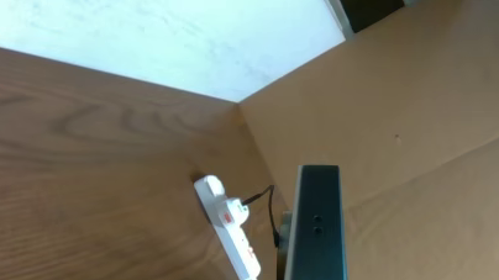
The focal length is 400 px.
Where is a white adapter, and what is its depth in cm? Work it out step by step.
Pixel: (226, 211)
Edges: (209, 175), (259, 275)
Size in pixels = sqrt((259 - 209)**2 + (275 - 175)**2) = 112 px
True size ~ 20.9 cm
Depth = focal length * true size / size in pixels = 400 * 20.9 / 112 = 74.6 cm
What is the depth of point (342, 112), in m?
1.086
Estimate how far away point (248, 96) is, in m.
1.168
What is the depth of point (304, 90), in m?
1.115
